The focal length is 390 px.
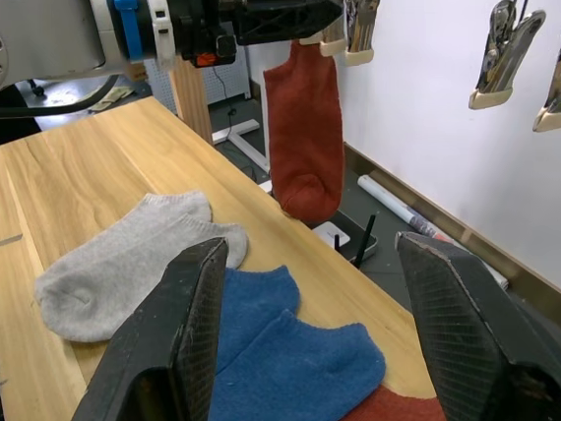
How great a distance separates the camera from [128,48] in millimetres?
228

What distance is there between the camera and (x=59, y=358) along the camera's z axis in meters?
0.311

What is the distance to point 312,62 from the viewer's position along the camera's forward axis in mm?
312

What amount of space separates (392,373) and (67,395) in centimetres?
24.4

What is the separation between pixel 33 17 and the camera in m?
0.196

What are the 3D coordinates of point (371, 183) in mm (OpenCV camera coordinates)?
(321, -95, 1367)

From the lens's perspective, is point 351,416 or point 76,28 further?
point 351,416

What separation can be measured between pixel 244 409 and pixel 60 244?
27.1 cm

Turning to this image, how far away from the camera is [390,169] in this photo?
4.350 feet

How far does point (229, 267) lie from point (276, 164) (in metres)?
0.111

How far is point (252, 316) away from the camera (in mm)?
318

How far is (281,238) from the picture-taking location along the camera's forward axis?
396 millimetres

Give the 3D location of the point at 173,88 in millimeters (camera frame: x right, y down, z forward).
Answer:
(-158, -180, 567)

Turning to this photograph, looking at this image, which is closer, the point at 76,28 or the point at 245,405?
the point at 76,28

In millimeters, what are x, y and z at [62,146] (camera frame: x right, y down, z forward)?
(-314, -93, 552)

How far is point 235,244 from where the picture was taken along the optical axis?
0.376 m

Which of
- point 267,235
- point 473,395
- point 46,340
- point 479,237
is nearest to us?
point 473,395

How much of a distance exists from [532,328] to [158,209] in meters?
0.404

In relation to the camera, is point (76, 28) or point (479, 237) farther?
point (479, 237)

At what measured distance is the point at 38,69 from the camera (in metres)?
0.209

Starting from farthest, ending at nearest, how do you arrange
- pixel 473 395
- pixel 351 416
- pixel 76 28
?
pixel 351 416, pixel 76 28, pixel 473 395

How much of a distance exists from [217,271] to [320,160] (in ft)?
0.976

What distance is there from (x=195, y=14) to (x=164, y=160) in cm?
29.8
